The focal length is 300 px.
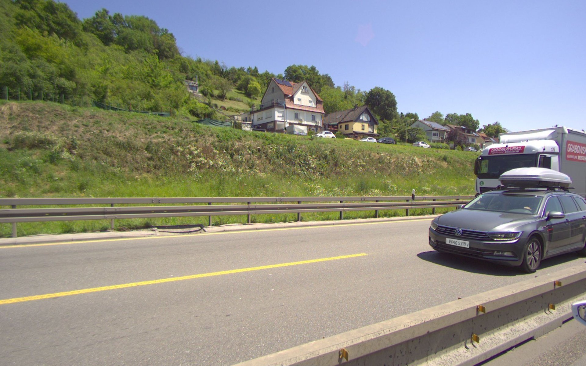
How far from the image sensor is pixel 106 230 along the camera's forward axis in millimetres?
7819

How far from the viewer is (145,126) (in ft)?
72.9

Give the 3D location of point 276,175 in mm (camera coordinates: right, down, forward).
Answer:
(-1475, -715, 23308)

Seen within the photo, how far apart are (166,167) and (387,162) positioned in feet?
88.4

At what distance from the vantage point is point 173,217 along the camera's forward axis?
33.8 feet

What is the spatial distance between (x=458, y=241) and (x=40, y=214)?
972 centimetres

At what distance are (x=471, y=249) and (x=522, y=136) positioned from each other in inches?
421

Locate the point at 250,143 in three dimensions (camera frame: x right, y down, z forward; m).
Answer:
(-3.88, -3.47, 26.23)

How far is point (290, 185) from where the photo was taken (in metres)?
20.8

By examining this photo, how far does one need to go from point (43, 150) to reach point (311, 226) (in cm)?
1554

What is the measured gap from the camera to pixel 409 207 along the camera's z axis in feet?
55.8

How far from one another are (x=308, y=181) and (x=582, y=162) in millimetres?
15239

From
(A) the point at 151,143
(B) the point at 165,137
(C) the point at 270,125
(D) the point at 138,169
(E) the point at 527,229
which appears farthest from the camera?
(C) the point at 270,125

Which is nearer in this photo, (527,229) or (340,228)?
(527,229)

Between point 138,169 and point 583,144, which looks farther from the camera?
point 138,169

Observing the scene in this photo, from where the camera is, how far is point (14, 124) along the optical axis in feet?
55.2

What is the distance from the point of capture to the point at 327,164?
1138 inches

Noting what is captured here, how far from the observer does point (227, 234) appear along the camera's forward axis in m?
8.16

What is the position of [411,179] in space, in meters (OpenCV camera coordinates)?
(14.26, -0.69, 36.81)

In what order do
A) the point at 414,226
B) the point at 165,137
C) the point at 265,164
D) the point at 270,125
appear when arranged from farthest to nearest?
the point at 270,125 → the point at 265,164 → the point at 165,137 → the point at 414,226

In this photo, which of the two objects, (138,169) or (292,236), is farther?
(138,169)

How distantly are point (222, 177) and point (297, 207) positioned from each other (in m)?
9.21

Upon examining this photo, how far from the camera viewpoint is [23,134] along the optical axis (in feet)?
51.8
